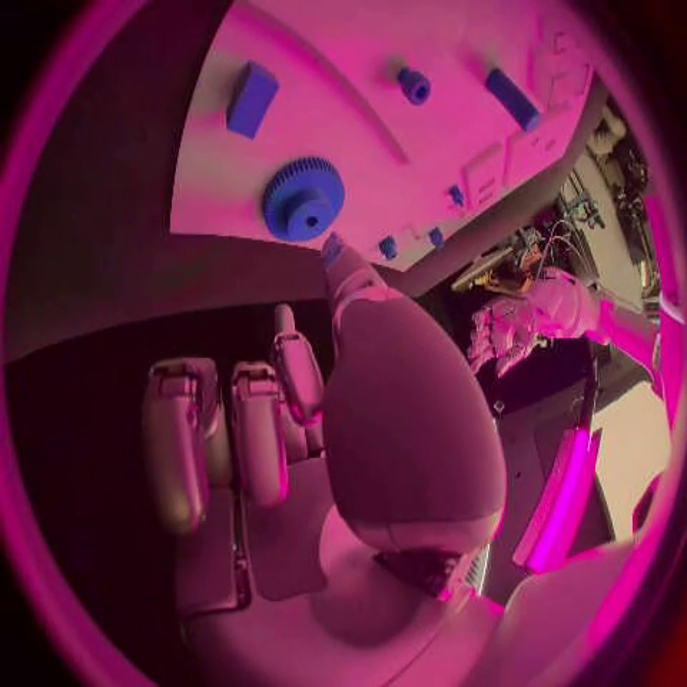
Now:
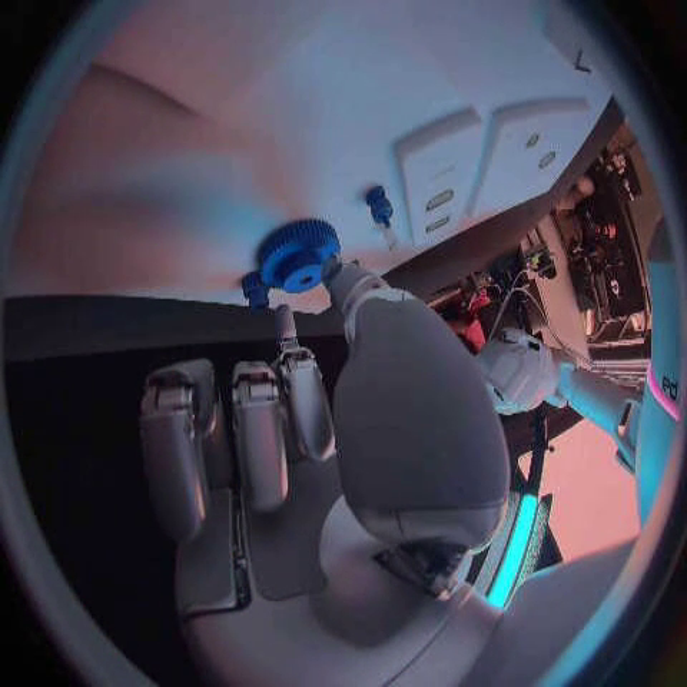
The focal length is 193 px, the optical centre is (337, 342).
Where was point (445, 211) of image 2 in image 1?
[490, 190]
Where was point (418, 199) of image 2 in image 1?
[475, 188]
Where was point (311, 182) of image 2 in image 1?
[428, 188]
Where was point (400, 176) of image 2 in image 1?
[465, 179]
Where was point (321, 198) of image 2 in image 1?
[430, 195]
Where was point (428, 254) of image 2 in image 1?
[481, 217]
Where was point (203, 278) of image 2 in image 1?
[362, 240]
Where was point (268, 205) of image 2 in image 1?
[409, 200]
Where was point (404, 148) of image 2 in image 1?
[467, 169]
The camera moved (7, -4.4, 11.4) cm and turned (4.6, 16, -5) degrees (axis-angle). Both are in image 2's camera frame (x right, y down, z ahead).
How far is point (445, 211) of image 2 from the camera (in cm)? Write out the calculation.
Match in image 1: (490, 190)
Lens distortion: too large to triangulate
Estimated depth ≈ 13.9 cm
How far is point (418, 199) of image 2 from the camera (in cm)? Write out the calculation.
Match in image 1: (475, 188)
Lens distortion: too large to triangulate
Estimated depth ≈ 11.6 cm
